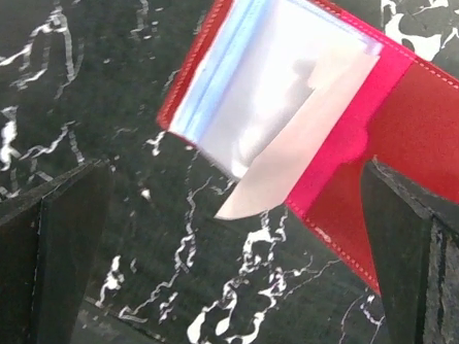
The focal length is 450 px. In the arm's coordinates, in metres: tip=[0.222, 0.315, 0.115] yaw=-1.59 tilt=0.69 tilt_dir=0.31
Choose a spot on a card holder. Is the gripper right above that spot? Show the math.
Card holder: pixel (418, 123)
Where the gripper would land: (277, 120)
Offset right in the picture ≈ 0.065 m
Offset up in the picture ≈ 0.001 m
Picture right, in the arm's axes = (cos(yaw), sin(yaw)) = (cos(-1.59), sin(-1.59)) = (-0.019, -1.000)
Picture up, in the arm's axes = (-sin(yaw), cos(yaw)) = (1.000, -0.019)
Move = offset right · picture right + offset up · picture up = 0.065 · (-0.019, -1.000) + 0.001 · (1.000, -0.019) = (0.000, -0.065) m
New position = tip + move = (0.222, 0.315) + (0.000, -0.065) = (0.222, 0.250) m
Length of the move = √(0.000² + (-0.065)²) = 0.065 m
Lined up (within 0.02 m)? 0.065 ≥ 0.02, so no
